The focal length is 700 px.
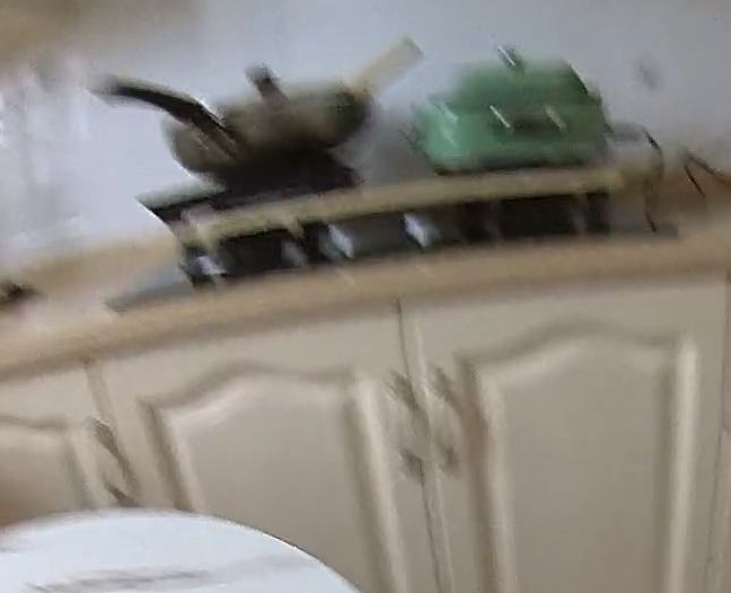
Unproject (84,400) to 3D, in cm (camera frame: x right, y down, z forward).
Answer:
(-37.6, 12.0, 89.7)

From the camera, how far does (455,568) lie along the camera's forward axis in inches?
37.50

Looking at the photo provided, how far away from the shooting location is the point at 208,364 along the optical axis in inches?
34.71

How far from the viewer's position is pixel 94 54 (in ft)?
4.33

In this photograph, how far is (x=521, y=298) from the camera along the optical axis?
33.56 inches

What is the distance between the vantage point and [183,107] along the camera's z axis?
85.7cm

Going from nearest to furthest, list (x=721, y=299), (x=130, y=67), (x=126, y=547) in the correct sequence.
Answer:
1. (x=126, y=547)
2. (x=721, y=299)
3. (x=130, y=67)

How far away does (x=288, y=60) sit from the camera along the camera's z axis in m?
1.33

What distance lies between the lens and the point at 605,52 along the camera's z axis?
129.9cm

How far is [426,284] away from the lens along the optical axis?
84.5 cm

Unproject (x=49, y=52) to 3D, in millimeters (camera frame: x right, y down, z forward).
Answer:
(-650, -533, 1318)

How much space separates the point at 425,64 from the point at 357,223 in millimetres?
523

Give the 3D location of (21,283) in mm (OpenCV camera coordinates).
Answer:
(-709, -64, 1368)

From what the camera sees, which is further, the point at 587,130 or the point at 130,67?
the point at 130,67

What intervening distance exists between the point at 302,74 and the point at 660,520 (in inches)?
39.74

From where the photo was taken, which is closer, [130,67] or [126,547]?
[126,547]

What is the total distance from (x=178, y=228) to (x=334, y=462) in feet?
1.26

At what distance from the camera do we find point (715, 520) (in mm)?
925

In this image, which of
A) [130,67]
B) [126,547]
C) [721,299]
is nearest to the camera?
[126,547]

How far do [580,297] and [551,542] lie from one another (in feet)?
1.18

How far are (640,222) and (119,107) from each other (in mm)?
994

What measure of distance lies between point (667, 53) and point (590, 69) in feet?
0.54

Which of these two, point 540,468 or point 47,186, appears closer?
point 540,468
